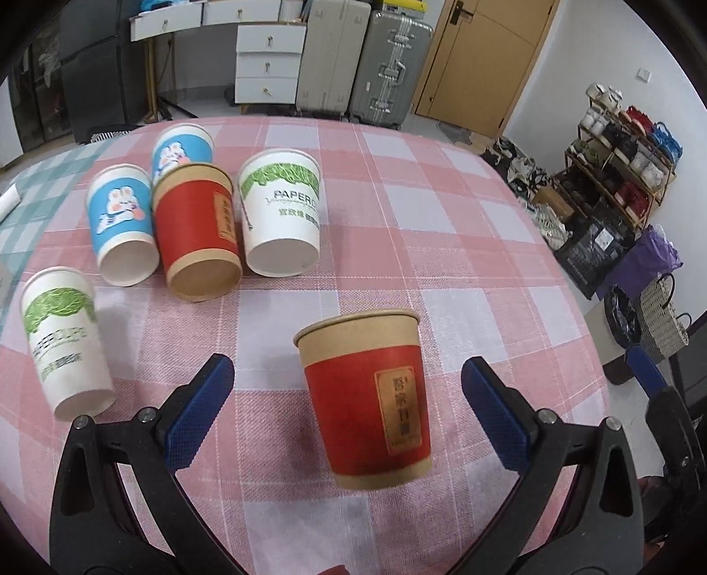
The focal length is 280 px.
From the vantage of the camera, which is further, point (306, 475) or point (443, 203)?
point (443, 203)

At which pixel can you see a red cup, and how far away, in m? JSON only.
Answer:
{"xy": [370, 395], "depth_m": 0.116}

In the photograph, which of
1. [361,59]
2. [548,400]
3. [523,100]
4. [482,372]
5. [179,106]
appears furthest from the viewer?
[523,100]

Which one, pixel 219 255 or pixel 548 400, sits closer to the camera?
pixel 219 255

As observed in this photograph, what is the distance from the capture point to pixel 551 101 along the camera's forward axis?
1.47 m

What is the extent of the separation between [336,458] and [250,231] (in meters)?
0.15

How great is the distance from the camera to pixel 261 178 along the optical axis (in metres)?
0.19

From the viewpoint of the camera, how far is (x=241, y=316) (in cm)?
18.9

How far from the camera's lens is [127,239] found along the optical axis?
0.464ft

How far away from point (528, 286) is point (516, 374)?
0.402 feet

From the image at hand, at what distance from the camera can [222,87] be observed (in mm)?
1427

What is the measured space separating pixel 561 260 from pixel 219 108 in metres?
2.22

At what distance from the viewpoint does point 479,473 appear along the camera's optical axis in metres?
0.15

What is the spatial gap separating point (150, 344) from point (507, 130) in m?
2.97

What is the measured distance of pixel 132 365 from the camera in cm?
14.4

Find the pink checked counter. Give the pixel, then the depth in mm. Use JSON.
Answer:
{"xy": [444, 247], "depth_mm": 279}

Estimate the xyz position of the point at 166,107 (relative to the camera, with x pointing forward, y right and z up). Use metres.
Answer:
(1.221, -1.263, 1.204)

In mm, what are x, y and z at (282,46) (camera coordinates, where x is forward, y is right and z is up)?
(961, -358, 1231)

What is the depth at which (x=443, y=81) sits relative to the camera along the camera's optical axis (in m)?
1.64
